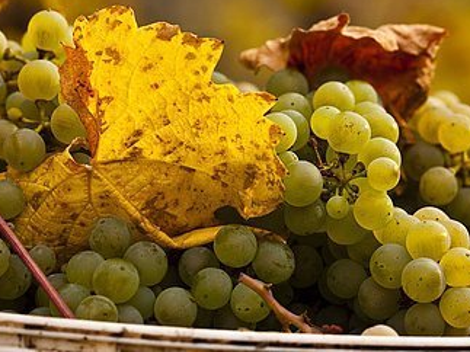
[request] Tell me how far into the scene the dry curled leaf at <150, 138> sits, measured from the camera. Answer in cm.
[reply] 56.7
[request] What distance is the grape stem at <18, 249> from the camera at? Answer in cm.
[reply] 54.8
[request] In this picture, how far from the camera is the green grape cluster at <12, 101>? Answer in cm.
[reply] 60.0
